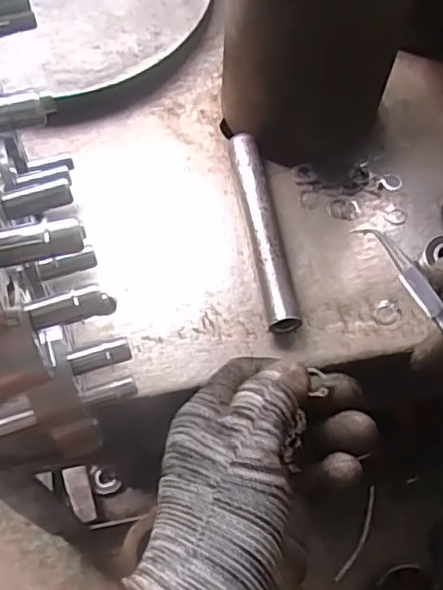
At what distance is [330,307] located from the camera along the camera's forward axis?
0.412 m

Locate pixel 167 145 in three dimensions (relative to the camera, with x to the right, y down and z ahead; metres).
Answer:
(-0.038, -0.105, 0.466)

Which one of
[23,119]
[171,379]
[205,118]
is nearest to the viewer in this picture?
[23,119]

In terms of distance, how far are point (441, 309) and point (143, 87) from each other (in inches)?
11.95

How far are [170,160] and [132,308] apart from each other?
11.8cm

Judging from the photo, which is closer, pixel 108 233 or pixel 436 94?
pixel 108 233

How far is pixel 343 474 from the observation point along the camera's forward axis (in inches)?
11.76

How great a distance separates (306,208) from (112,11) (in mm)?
212

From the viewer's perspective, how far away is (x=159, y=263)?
1.399 ft

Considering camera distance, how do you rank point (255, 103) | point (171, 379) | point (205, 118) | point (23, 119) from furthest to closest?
point (205, 118), point (255, 103), point (171, 379), point (23, 119)

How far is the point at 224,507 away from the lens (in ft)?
0.862

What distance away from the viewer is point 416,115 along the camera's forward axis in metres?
0.486

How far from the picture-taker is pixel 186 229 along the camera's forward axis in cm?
44.0

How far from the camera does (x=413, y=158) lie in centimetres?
47.1

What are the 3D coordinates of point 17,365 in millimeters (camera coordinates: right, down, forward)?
(-73, 26, 234)

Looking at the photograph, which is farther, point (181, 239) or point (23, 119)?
point (181, 239)

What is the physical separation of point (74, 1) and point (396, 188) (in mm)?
274

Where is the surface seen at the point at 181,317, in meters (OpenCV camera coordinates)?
(-0.025, 0.014, 0.405)

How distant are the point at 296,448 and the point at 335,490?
0.034 metres

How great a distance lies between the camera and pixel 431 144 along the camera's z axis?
47.6cm

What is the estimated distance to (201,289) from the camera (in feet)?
1.364

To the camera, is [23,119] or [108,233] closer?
[23,119]

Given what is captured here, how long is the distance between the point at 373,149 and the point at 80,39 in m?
0.224
